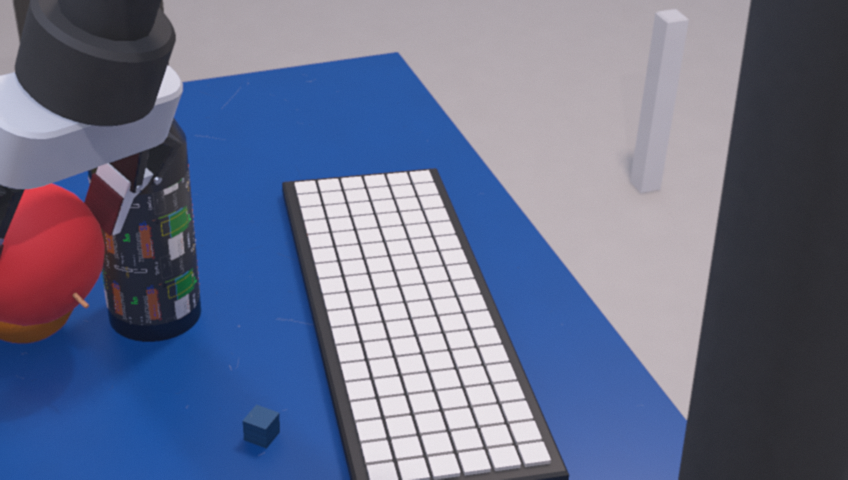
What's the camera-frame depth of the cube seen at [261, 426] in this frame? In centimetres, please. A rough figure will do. Approximately 78 cm.
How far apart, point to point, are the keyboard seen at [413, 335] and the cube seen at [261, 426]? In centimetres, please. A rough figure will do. Approximately 13 cm.
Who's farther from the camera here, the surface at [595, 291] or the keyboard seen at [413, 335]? The surface at [595, 291].
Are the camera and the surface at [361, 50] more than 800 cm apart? No.
